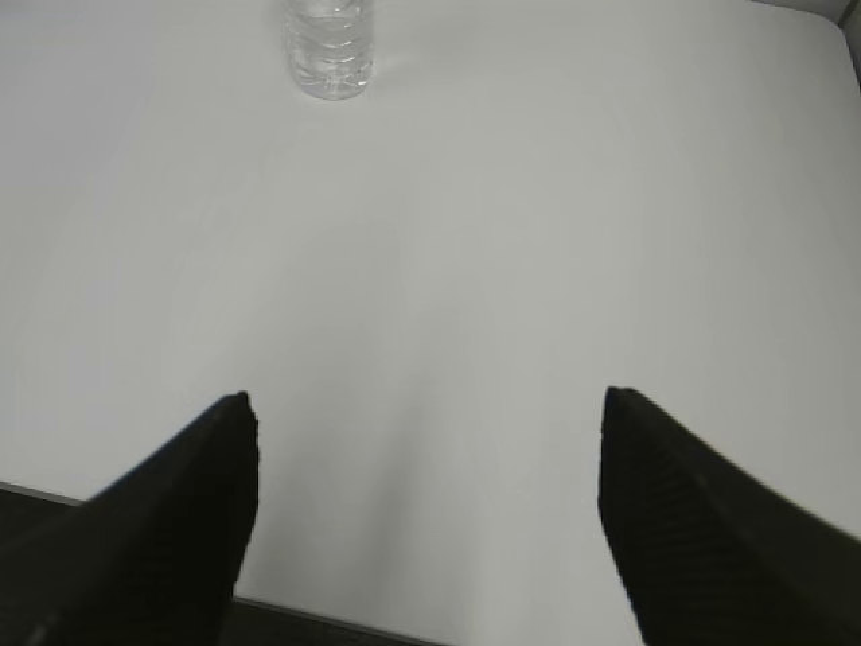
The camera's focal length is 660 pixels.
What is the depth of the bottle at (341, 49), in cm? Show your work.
Physical size ≈ 5.9 cm
Edges: (289, 49), (373, 49)
Apparent size = 373 - 289 = 84 px
Depth = focal length × physical size / apparent size = 660 × 5.9 / 84 = 46.4 cm
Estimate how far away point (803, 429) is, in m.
0.378
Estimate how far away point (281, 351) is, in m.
0.370
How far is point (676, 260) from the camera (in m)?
0.439
